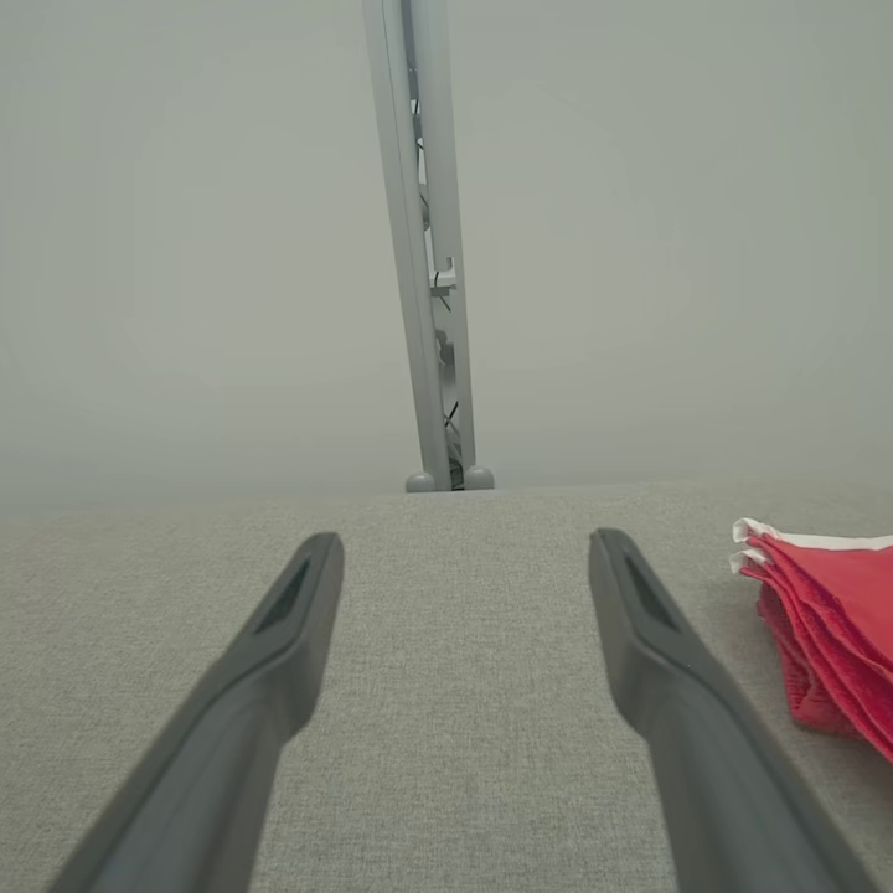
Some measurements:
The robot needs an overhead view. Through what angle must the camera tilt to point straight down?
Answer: approximately 67 deg
